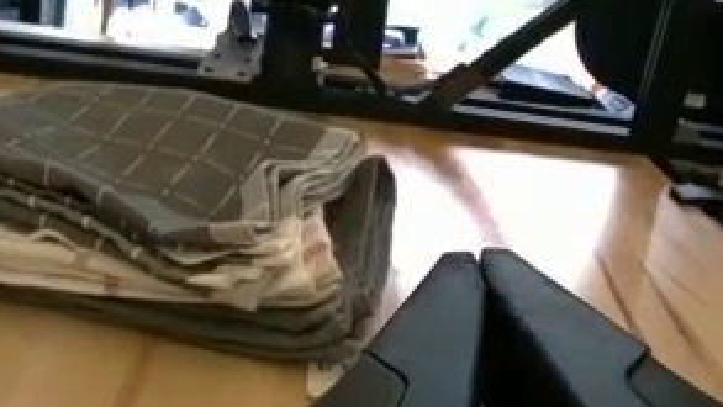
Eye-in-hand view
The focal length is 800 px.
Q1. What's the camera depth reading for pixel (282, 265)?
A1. 15.2 inches.

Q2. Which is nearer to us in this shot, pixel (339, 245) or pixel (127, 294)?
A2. Pixel (127, 294).

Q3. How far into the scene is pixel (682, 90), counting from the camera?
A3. 30.4 inches.

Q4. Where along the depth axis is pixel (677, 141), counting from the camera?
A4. 31.6 inches.

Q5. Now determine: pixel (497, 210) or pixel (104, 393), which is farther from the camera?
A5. Pixel (497, 210).

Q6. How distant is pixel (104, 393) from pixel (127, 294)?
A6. 2.2 inches.

